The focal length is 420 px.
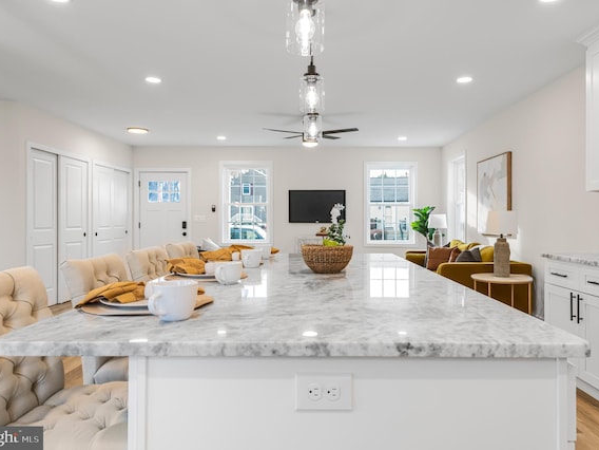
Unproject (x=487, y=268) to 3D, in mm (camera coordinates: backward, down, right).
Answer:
(-4356, 453, 1948)

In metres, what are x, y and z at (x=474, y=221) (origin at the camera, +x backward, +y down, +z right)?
(-5.94, -0.05, 2.46)

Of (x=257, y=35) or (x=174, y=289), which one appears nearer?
(x=174, y=289)

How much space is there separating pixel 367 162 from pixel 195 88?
4019 millimetres

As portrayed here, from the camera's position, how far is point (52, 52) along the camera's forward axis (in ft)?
11.4

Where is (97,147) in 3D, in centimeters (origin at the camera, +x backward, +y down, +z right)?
(-663, -120, -312)

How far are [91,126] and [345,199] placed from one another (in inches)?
165

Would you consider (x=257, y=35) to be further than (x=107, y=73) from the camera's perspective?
No

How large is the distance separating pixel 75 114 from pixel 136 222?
2725mm

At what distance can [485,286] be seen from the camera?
434 centimetres

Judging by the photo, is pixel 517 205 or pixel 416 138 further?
pixel 416 138

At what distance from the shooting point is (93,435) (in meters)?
1.05

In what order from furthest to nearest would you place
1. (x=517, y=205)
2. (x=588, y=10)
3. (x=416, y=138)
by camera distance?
(x=416, y=138), (x=517, y=205), (x=588, y=10)

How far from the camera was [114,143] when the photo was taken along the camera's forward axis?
7.15m

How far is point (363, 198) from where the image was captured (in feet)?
25.2

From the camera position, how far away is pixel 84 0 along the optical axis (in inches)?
104

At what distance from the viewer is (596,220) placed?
3353 mm

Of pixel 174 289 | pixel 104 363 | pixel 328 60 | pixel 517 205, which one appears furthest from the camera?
pixel 517 205

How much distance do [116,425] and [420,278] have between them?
1.18m

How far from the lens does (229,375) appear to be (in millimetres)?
841

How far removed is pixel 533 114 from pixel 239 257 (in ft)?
12.0

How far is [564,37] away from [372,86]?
66.4 inches

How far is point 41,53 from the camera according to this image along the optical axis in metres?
3.50
